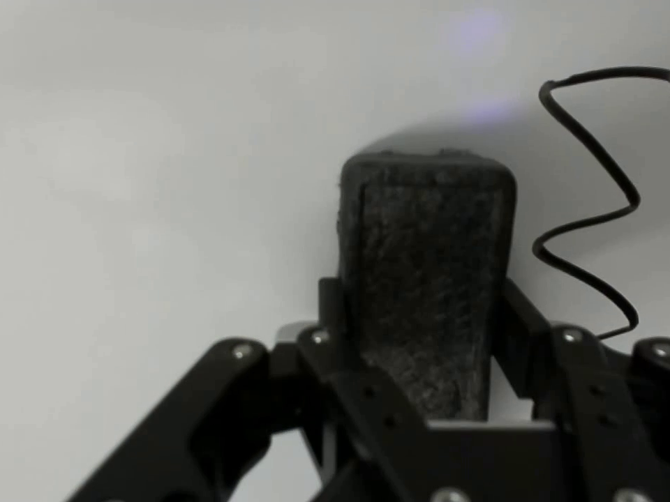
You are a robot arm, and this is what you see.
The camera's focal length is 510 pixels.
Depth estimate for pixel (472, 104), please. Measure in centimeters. The camera is separated from pixel (472, 104) by 18.4 cm.
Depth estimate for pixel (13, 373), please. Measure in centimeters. The camera is separated from pixel (13, 373) by 21.5 cm.
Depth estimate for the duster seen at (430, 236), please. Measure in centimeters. The camera is separated from the duster seen at (430, 236) by 14.5 cm.
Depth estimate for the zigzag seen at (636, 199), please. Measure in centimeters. The camera is separated from the zigzag seen at (636, 199) by 20.3 cm.
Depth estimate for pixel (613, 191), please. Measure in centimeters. The camera is separated from pixel (613, 191) by 20.1 cm.
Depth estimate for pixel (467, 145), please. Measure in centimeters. The camera is separated from pixel (467, 145) by 18.8 cm.
